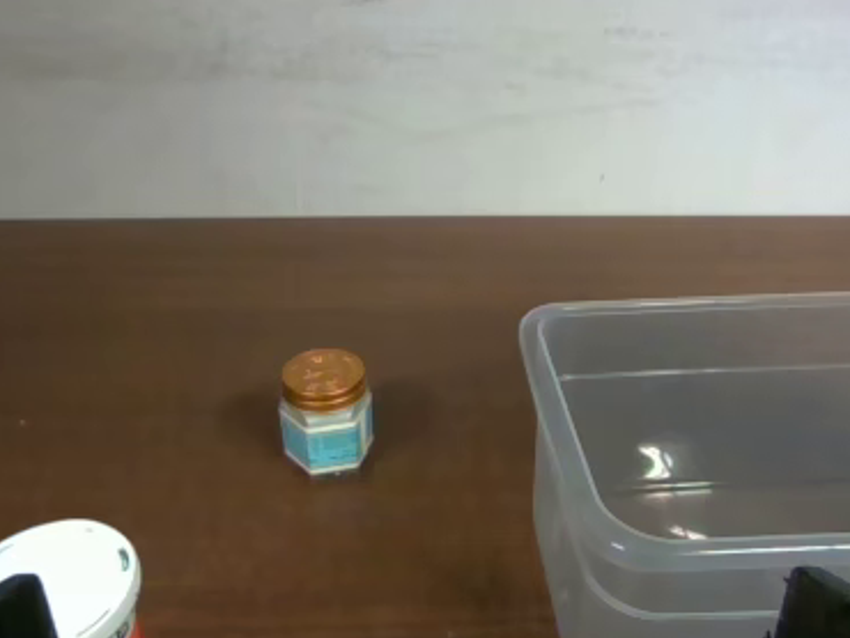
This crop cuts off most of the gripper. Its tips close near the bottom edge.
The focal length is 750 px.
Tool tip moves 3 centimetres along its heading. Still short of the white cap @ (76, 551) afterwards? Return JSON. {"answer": true}
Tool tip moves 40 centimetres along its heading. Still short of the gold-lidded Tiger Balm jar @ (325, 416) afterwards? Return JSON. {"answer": false}
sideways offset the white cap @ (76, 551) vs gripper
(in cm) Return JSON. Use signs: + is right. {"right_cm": -7.5}
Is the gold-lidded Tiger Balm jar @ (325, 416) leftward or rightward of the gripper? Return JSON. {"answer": "left"}
